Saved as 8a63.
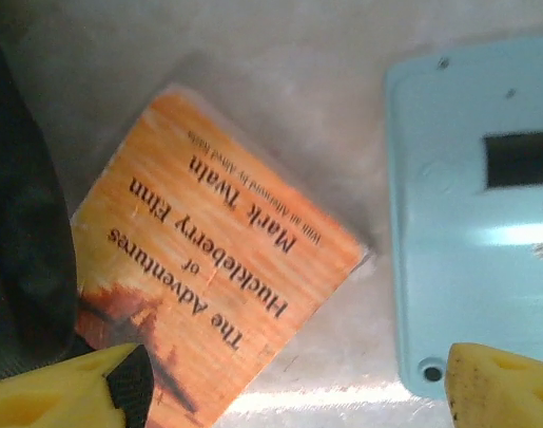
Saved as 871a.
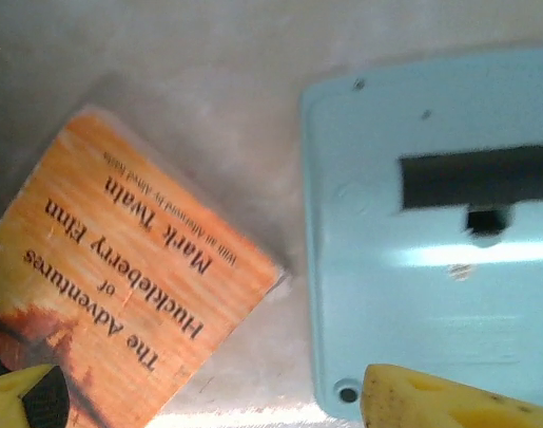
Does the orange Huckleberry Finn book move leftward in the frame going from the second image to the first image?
no

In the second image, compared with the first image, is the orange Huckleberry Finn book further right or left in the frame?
left

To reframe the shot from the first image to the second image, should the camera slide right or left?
right

